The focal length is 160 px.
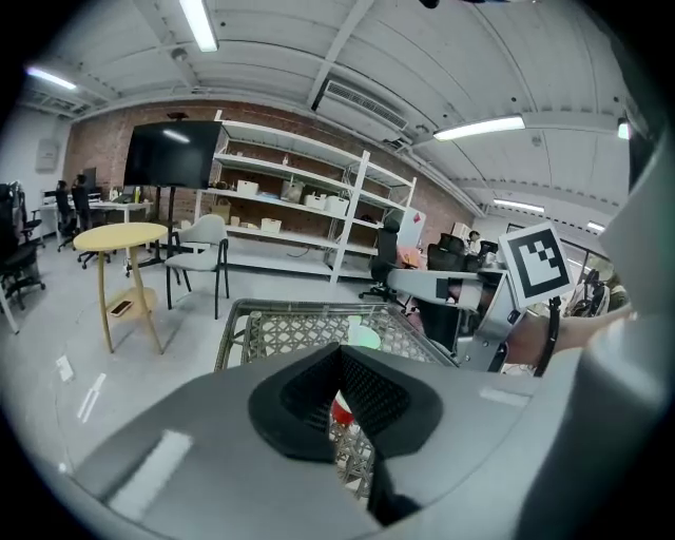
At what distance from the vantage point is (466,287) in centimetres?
12.8

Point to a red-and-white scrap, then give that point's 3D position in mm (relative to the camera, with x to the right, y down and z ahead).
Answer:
[340, 408], at (6, 208, 190)

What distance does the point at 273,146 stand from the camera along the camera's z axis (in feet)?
6.470

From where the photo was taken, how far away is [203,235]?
1.199 metres

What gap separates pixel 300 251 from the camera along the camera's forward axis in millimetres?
2757

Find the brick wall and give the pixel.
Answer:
(105,149)

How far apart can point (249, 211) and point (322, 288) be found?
1654 millimetres

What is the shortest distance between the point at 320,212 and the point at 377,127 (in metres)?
1.680

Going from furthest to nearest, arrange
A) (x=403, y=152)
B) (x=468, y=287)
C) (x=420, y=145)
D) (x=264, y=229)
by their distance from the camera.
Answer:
(x=403, y=152) → (x=420, y=145) → (x=264, y=229) → (x=468, y=287)

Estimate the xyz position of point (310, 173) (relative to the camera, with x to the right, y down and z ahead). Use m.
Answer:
(-0.317, -1.177, 1.811)

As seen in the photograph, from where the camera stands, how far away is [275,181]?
2.220 m

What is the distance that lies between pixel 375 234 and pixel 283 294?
7.176 feet

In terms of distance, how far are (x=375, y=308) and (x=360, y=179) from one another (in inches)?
77.66

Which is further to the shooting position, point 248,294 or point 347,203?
point 347,203

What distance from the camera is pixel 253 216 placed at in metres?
2.303

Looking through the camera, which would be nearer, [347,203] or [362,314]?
[362,314]

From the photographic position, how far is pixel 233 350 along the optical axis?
31.3cm

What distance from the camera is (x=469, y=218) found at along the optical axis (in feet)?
13.536

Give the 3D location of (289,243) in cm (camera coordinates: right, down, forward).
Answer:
(-79.8, -42.2, 266.2)

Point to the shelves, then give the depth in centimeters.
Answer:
(306, 205), 194.4 centimeters
